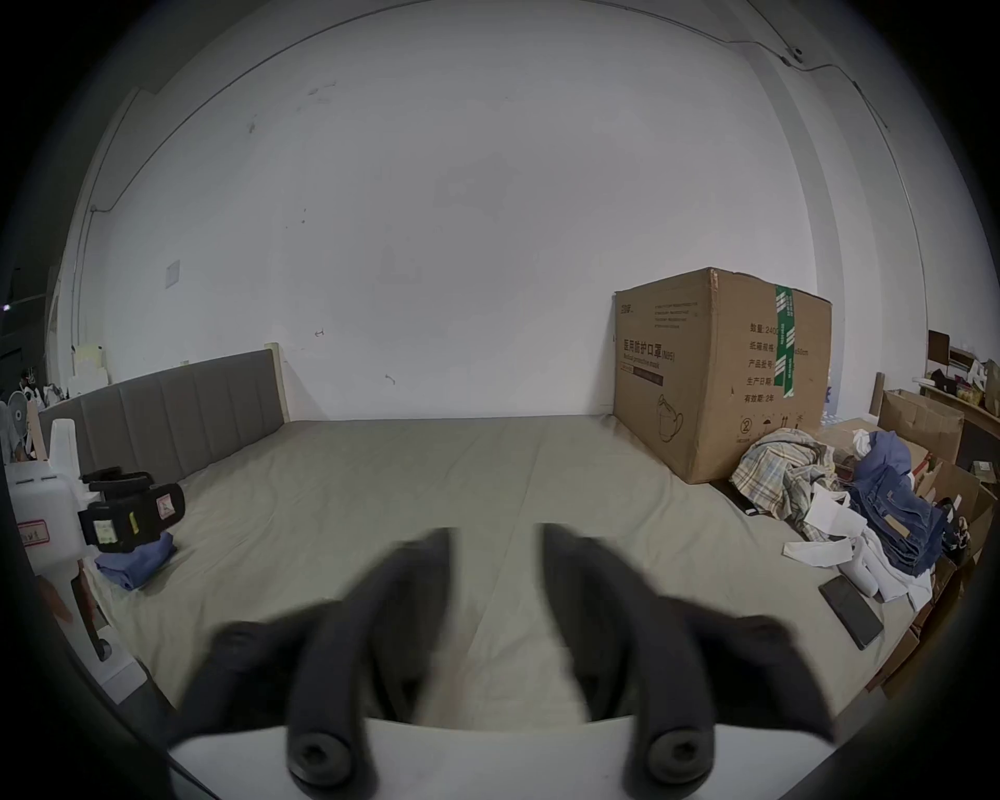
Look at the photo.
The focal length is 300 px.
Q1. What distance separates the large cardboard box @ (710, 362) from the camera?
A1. 0.527 meters

